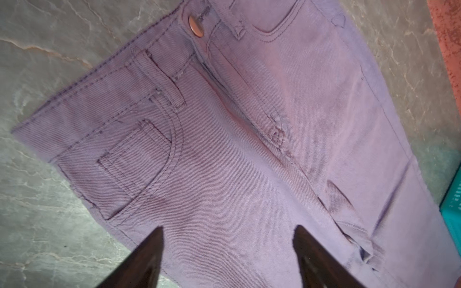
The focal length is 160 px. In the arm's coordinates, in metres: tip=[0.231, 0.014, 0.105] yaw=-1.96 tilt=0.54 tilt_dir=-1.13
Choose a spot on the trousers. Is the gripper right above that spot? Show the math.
Trousers: at (228, 135)
Going straight down, the gripper lands at: (199, 186)
Offset right in the picture ≈ 0.033 m
Offset up in the picture ≈ 0.050 m
Picture right, in the arm's axes = (cos(yaw), sin(yaw)) = (cos(-1.96), sin(-1.96)) = (-0.379, -0.925)
Picture up, in the arm's axes = (-sin(yaw), cos(yaw)) = (0.925, -0.379)
Move = offset right × picture right + offset up × picture up = 0.033 × (-0.379, -0.925) + 0.050 × (0.925, -0.379) = (0.034, -0.049) m
Target = tip + move = (0.231, 0.014) + (0.034, -0.049) = (0.265, -0.035) m
Length of the move = √(0.034² + (-0.049)²) = 0.060 m
Lined up (within 0.02 m)? 0.060 ≥ 0.02, so no
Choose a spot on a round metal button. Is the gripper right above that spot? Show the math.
Round metal button: at (194, 23)
Going straight down, the gripper lands at: (199, 186)
Offset right in the picture ≈ -0.001 m
Offset up in the picture ≈ 0.157 m
Picture right, in the arm's axes = (cos(yaw), sin(yaw)) = (cos(-1.96), sin(-1.96)) = (-0.379, -0.925)
Picture up, in the arm's axes = (-sin(yaw), cos(yaw)) = (0.925, -0.379)
Move = offset right × picture right + offset up × picture up = -0.001 × (-0.379, -0.925) + 0.157 × (0.925, -0.379) = (0.146, -0.059) m
Target = tip + move = (0.231, 0.014) + (0.146, -0.059) = (0.377, -0.045) m
Length of the move = √(0.146² + (-0.059)²) = 0.157 m
Lined up (within 0.02 m)? 0.157 ≥ 0.02, so no
